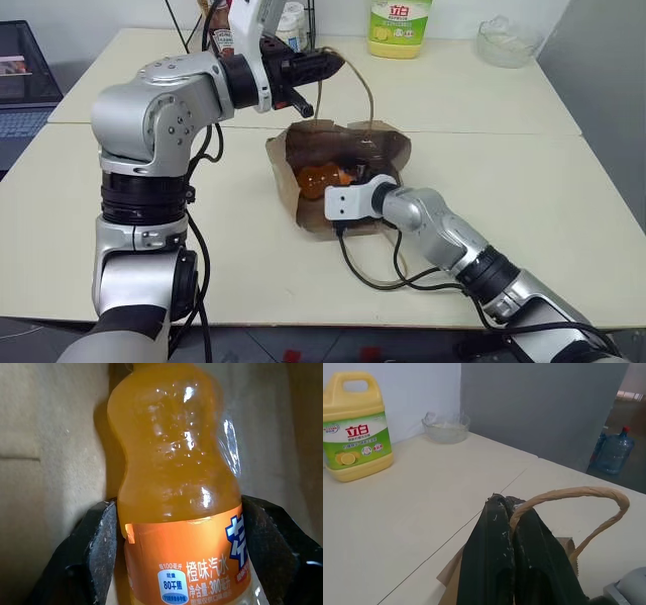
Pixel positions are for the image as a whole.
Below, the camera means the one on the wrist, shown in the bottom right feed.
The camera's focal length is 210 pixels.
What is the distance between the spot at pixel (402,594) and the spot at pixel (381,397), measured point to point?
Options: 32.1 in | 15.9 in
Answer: 15.9 in
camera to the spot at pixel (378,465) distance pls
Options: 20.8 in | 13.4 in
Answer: 20.8 in
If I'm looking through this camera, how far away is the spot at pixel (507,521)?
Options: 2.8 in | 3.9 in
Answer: 2.8 in
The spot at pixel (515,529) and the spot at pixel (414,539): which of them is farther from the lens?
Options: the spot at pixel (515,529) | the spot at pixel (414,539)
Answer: the spot at pixel (414,539)
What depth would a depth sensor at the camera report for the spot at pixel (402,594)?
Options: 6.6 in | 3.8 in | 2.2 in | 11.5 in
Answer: 11.5 in
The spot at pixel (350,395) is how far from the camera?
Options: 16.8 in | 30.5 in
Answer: 16.8 in
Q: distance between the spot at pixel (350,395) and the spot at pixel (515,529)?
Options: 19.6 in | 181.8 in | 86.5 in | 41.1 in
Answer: 19.6 in
